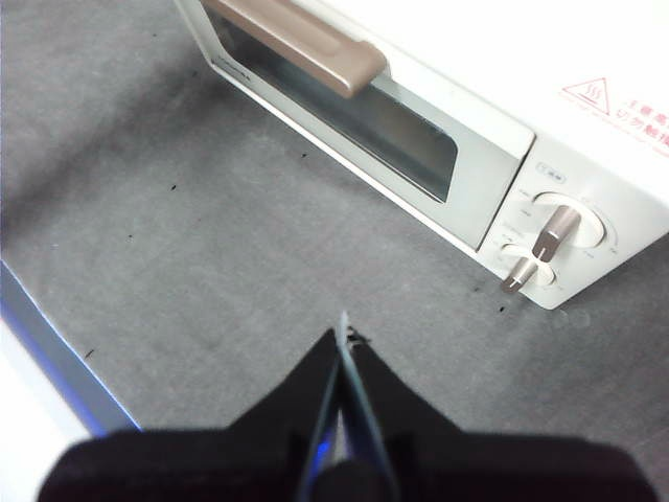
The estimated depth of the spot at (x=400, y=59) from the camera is 8.7 inches.
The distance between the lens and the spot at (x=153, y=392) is 14.7 inches.
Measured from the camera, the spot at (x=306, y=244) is 15.8 inches away.
